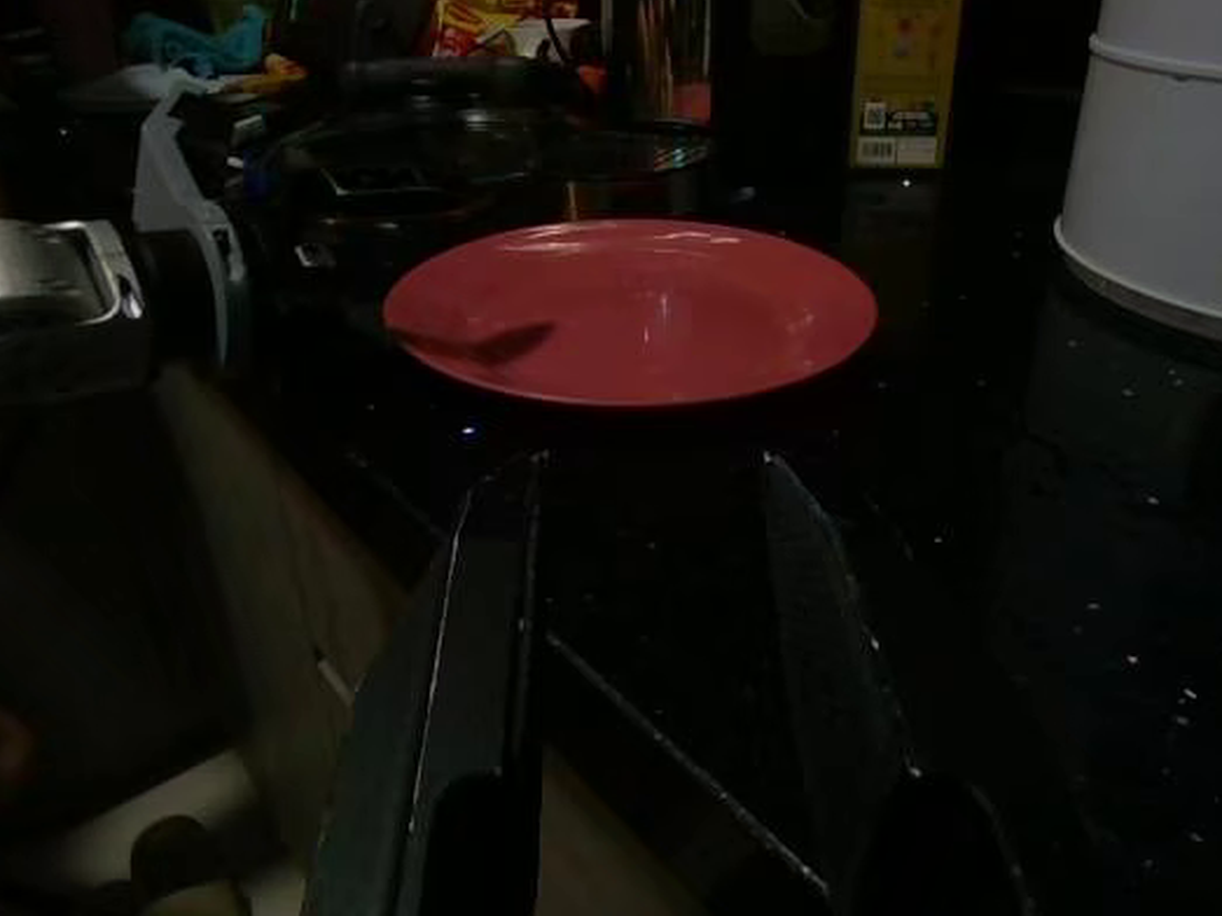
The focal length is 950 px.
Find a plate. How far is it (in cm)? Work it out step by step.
Position in the image: (625, 311)
Opposite edges: (382, 315), (877, 315)
Size in pixels = 877 - 382 = 495 px
Actual size ~ 21.0 cm
Depth = focal length * actual size / size in pixels = 950 * 21.0 / 495 = 40.3 cm
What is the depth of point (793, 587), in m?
0.095
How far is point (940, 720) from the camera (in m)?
0.068
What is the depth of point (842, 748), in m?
0.076
